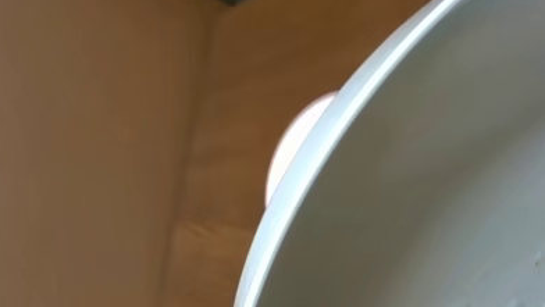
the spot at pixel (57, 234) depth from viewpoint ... 609 millimetres.
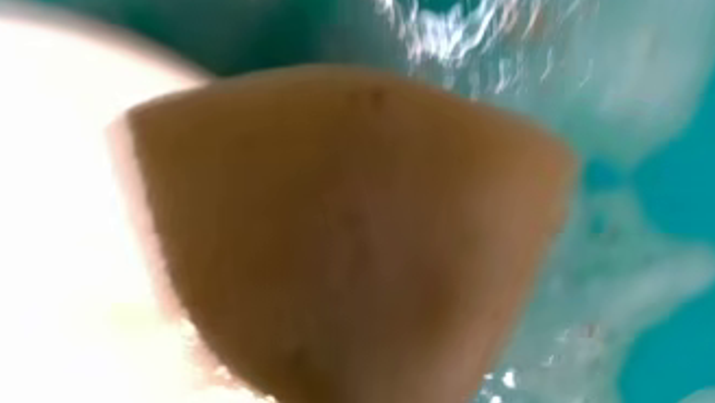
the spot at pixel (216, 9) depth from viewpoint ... 158 millimetres.
